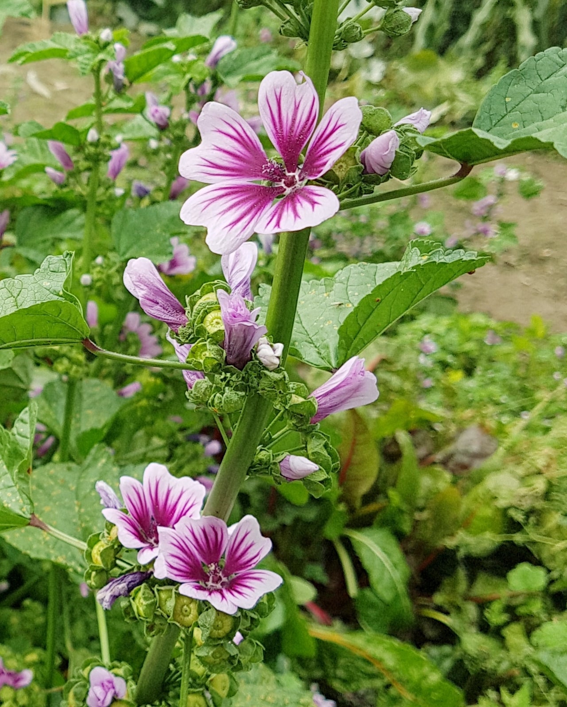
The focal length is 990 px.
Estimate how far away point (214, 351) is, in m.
0.280
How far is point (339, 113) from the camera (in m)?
0.263
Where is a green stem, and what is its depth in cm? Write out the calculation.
Position in the image: (406, 190)
Endpoints: (340, 207), (469, 173)
Size in the image = sqrt((469 - 340)**2 + (207 - 173)**2) = 133 px
Physical size ~ 3.7 cm
Depth = focal length * physical size / size in the image = 990 * 3.7 / 133 = 27.5 cm
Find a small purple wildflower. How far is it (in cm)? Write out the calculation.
Position in the image: (207, 565)
Endpoints: (160, 544), (281, 582)
Size in the image = sqrt((281 - 160)**2 + (582 - 544)**2) = 127 px
Physical size ~ 4.0 cm
Depth = focal length * physical size / size in the image = 990 * 4.0 / 127 = 31.2 cm
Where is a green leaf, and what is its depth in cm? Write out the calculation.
Position in the image: (403, 293)
Endpoints: (338, 350), (464, 250)
Size in the image = sqrt((464 - 338)**2 + (350 - 250)**2) = 161 px
Physical size ~ 4.8 cm
Depth = focal length * physical size / size in the image = 990 * 4.8 / 161 = 29.5 cm
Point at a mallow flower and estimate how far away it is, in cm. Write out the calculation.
Position in the image: (254, 167)
Endpoints: (188, 224), (354, 98)
Size in the image = sqrt((354 - 188)**2 + (224 - 98)**2) = 208 px
Physical size ~ 5.8 cm
Depth = focal length * physical size / size in the image = 990 * 5.8 / 208 = 27.6 cm
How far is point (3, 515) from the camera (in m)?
0.331
